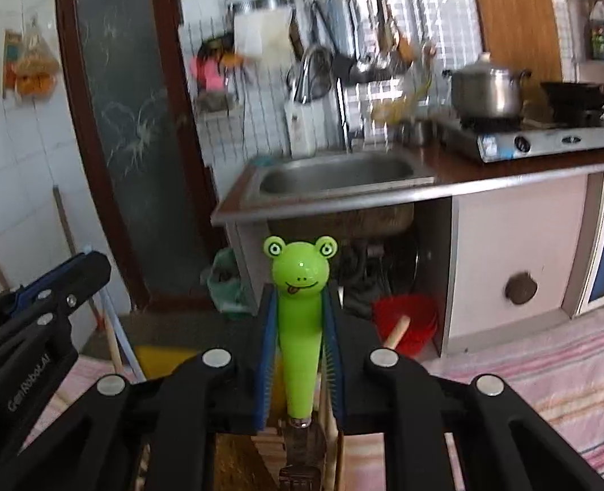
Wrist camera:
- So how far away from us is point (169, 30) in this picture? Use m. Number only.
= 1.127
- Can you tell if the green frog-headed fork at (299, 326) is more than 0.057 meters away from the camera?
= Yes.
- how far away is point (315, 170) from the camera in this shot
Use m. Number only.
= 1.079
